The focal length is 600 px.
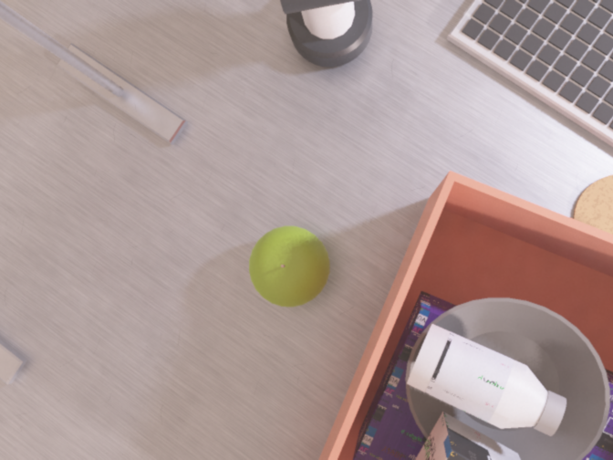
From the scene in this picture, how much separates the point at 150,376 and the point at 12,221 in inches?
9.16

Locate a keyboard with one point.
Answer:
(607, 76)

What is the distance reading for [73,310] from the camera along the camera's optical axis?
0.650 meters

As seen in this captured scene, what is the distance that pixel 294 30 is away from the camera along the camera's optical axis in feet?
1.987

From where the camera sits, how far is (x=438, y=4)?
626 millimetres

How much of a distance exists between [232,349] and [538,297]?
0.314 meters

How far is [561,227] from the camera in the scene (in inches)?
17.74

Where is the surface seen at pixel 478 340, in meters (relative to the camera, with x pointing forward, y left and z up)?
(0.499, -0.143, -0.092)

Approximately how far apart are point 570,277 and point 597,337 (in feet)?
0.204

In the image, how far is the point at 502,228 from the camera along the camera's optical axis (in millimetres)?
575

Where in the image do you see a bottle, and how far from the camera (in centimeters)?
[484,383], 43.4 centimeters

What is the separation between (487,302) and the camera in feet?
1.548

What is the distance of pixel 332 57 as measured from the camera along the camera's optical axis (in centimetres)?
60.4

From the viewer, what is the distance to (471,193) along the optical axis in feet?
1.522

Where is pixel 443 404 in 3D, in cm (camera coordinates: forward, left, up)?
(51.1, -11.7, -14.9)

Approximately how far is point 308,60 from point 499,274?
0.293 meters
